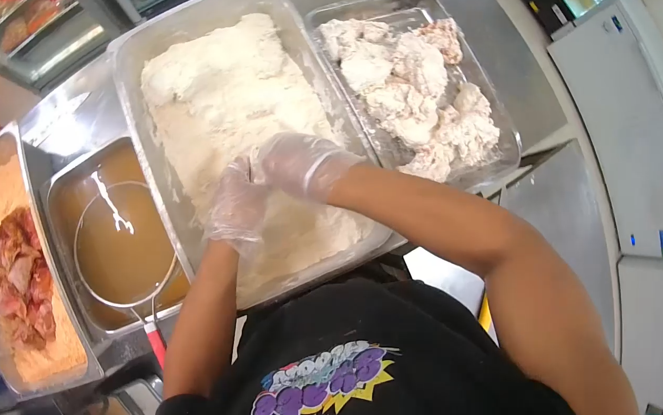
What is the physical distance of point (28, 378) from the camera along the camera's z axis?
0.391 m

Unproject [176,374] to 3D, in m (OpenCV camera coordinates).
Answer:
(-0.174, 0.194, 0.305)

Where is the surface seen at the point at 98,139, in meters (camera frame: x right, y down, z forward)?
(-0.483, -0.152, 0.539)

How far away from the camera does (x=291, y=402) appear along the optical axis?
225mm

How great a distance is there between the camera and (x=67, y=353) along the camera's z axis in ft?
1.456

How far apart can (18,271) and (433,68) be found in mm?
866

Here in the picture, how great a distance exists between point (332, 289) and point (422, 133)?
279mm

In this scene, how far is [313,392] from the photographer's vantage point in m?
0.232

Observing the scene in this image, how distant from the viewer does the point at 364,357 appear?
0.786 ft

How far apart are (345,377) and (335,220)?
32.7 centimetres

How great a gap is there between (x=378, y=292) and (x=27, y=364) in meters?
0.777

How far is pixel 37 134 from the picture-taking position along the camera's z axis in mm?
500

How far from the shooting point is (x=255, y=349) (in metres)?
0.355

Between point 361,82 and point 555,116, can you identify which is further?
point 555,116

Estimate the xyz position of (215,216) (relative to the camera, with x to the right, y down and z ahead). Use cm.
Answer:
(-15.5, 1.1, 41.1)

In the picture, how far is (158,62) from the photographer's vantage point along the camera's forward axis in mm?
499

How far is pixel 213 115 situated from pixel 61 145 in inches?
14.92

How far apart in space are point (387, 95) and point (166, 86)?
377 millimetres

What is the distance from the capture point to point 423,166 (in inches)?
17.81
